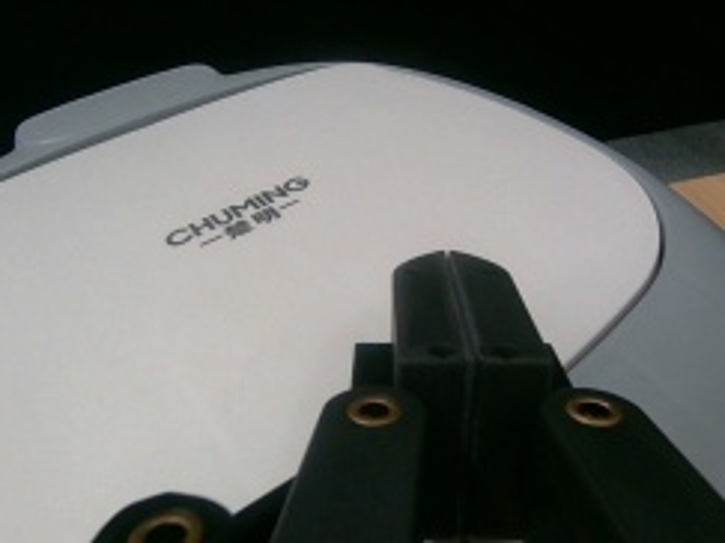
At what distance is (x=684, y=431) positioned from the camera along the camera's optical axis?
10.1 cm

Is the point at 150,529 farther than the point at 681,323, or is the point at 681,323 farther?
the point at 681,323

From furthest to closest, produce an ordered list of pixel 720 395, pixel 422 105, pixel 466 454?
1. pixel 422 105
2. pixel 720 395
3. pixel 466 454

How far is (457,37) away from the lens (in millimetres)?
1221

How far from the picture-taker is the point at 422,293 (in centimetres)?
9.3

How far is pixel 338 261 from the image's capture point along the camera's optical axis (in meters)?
0.147

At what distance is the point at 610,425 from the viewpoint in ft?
0.225

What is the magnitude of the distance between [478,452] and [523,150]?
0.365 ft

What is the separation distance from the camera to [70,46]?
1122mm

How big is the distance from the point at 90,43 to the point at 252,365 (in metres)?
1.166

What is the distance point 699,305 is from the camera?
0.392 feet

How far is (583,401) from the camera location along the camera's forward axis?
73 mm

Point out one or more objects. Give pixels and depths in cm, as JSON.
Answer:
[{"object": "bin lid", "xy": [243, 323], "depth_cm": 13.5}]

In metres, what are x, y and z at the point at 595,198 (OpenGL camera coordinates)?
(0.054, 0.017, -0.150)

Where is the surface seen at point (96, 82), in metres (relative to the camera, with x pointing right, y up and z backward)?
(-0.472, 0.338, -1.169)

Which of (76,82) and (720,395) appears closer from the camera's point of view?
(720,395)

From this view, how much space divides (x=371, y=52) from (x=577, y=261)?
1153 mm

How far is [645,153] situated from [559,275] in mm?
1490
